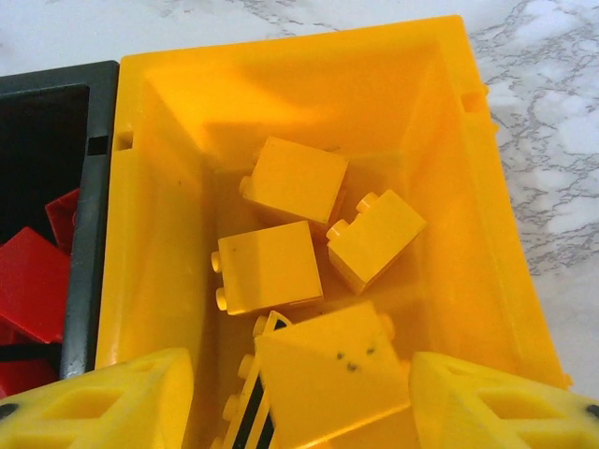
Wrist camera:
the yellow bin at (468, 187) observed depth:
11 cm
the yellow lego at (337, 374) distance from lens:
12 cm
the point at (357, 71) camera depth:
13 cm
sensor-to-point at (551, 256) distance:
17 cm
real distance the yellow lego at (337, 374) to the yellow bin at (468, 187):
7 cm
additional distance the point at (547, 67) beyond the point at (303, 210):
5 cm
lens-to-point at (505, 350) distance:
10 cm
estimated 3D distance, the point at (284, 237) to the point at (547, 67):
18 cm
